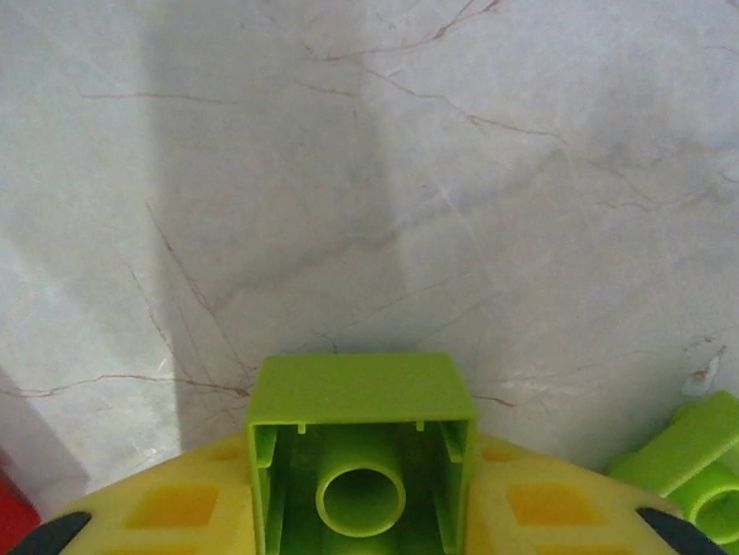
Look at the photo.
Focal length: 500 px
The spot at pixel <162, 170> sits 80 mm from the camera.
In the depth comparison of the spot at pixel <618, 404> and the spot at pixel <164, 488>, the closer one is the spot at pixel <164, 488>.
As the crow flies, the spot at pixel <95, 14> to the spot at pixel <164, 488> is 71 mm.
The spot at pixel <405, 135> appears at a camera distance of 81 mm.
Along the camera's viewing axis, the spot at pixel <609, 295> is 91 mm out.
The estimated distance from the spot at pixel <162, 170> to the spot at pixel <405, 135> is 40 mm.
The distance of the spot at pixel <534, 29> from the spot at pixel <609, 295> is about 48 mm.
